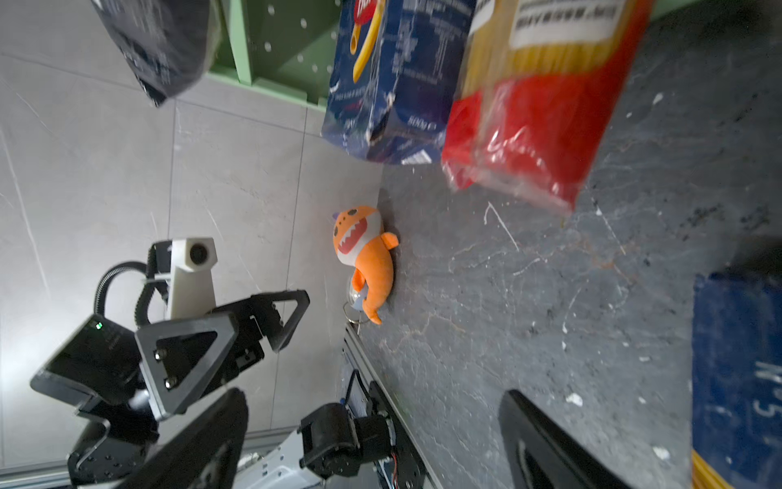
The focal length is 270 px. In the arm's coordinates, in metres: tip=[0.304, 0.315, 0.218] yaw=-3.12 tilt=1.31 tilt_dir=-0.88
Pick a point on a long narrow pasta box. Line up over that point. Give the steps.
Long narrow pasta box: at (400, 39)
Where the gripper would land: (673, 382)
Error right in the picture ≈ 0.017 m, after correcting for the viewing angle (in raw pixels, the point is left of the landing spot)
Error up in the picture ≈ 0.159 m
Picture right, in the arm's axes = (cos(yaw), sin(yaw)) = (cos(-3.12), sin(-3.12)) = (-1.000, -0.022)
Picture up, in the arm's axes = (-sin(yaw), cos(yaw)) = (0.022, -1.000)
Move = error right × picture right + error up × picture up = 0.017 × (-1.000, -0.022) + 0.159 × (0.022, -1.000) = (-0.014, -0.159) m
New position = tip + move = (0.304, 0.315) + (-0.014, -0.159) = (0.290, 0.156) m
Distance to move = √((-0.014)² + (-0.159)²) = 0.160 m
Lined up before moving (within 0.02 m)? 0.160 ≥ 0.02, so no
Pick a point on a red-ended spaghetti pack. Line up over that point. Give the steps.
Red-ended spaghetti pack: at (550, 53)
Where the gripper would land: (673, 382)
Error right in the picture ≈ 0.062 m, after correcting for the viewing angle (in raw pixels, the point is left of the landing spot)
Error up in the picture ≈ 0.109 m
Picture right, in the arm's axes = (cos(yaw), sin(yaw)) = (cos(-3.12), sin(-3.12)) = (-1.000, -0.022)
Picture up, in the arm's axes = (-sin(yaw), cos(yaw)) = (0.022, -1.000)
Move = error right × picture right + error up × picture up = 0.062 × (-1.000, -0.022) + 0.109 × (0.022, -1.000) = (-0.060, -0.110) m
New position = tip + move = (0.304, 0.315) + (-0.060, -0.110) = (0.244, 0.205) m
Distance to move = √((-0.060)² + (-0.110)²) = 0.125 m
Lined up before moving (within 0.02 m)? 0.125 ≥ 0.02, so no
